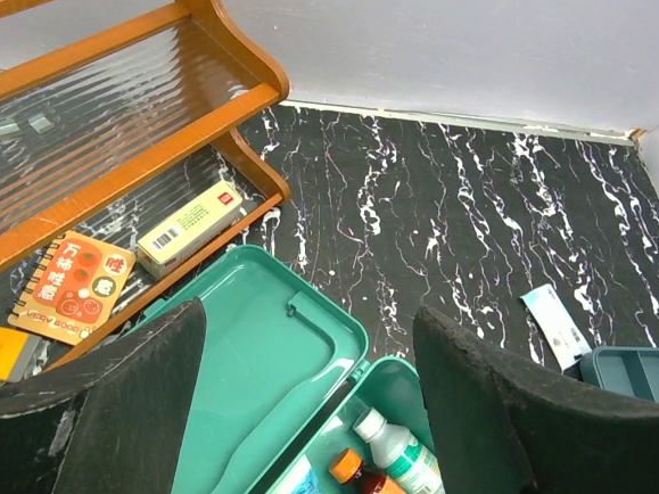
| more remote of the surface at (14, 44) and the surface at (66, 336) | The surface at (14, 44) |
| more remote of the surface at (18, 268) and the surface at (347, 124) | The surface at (347, 124) |
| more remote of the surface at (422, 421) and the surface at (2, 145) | The surface at (422, 421) |
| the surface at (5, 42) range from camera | 514 millimetres |
